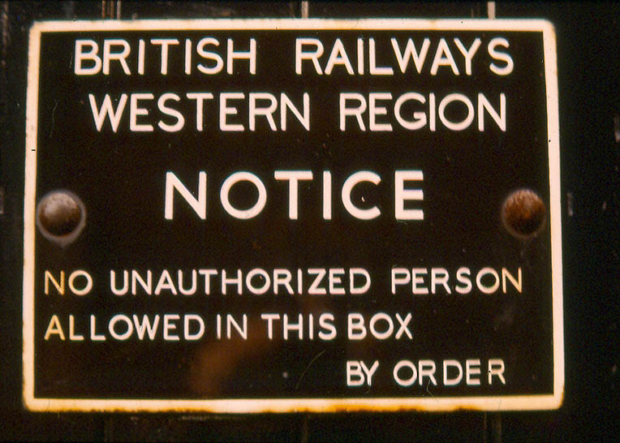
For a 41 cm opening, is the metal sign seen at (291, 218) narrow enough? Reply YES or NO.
YES.

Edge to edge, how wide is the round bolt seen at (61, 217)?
Roughly 2.5 cm.

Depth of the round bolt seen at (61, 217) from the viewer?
Roughly 38.9 cm.

